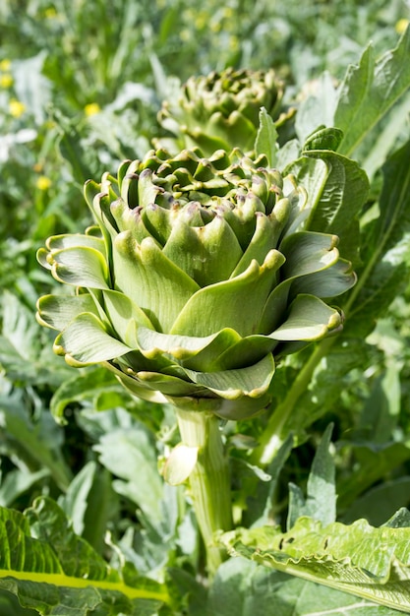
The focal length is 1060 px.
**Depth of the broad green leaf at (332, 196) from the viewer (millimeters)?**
about 433 mm

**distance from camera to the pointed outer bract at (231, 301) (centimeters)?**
about 37.7 cm

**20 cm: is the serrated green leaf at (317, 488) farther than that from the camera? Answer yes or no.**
yes

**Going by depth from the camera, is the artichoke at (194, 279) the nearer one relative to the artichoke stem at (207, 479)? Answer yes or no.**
yes

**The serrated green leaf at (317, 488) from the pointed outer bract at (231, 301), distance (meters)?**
about 0.126 m

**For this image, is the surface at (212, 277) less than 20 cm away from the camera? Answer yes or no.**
no

